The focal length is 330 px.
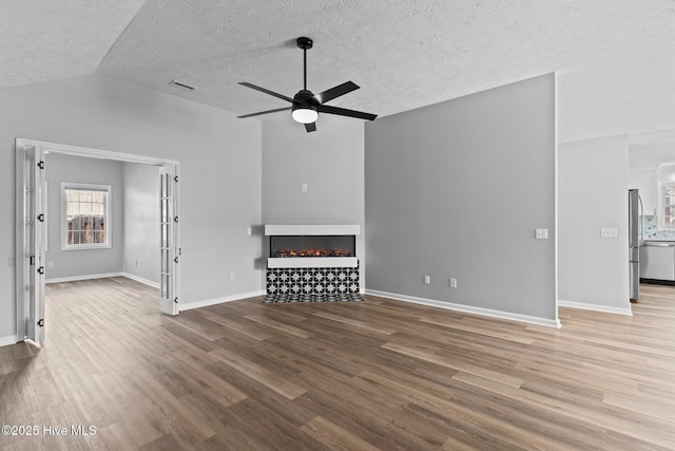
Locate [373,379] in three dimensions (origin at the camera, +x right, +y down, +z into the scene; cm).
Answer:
(29, 123, 262)

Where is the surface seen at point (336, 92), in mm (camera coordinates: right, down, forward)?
(-5, -1160, 2854)

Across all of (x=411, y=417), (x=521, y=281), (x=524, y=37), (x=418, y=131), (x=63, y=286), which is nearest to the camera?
(x=411, y=417)

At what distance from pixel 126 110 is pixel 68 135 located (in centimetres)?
74

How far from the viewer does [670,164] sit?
7.71 meters

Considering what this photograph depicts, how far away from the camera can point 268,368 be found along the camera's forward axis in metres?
2.83

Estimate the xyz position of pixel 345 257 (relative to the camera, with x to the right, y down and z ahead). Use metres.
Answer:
(0.13, 0.54, 5.55)

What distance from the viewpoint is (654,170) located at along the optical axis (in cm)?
800

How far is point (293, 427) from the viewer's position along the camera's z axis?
6.60ft

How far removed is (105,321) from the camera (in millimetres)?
4223

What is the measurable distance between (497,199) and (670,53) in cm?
209

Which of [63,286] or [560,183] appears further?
[63,286]

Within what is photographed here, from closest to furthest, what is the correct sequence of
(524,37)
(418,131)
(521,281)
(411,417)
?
(411,417) < (524,37) < (521,281) < (418,131)

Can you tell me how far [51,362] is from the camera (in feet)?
9.66

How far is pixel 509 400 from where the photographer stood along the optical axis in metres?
2.30

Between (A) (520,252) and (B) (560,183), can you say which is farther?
(B) (560,183)

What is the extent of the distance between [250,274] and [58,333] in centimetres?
258

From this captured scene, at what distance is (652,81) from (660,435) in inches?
154

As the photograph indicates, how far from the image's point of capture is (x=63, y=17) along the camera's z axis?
97.6 inches

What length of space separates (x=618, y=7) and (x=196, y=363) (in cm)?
455

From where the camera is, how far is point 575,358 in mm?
3025

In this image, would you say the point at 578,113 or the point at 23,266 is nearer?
the point at 23,266

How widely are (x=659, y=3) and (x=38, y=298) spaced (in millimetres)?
6228
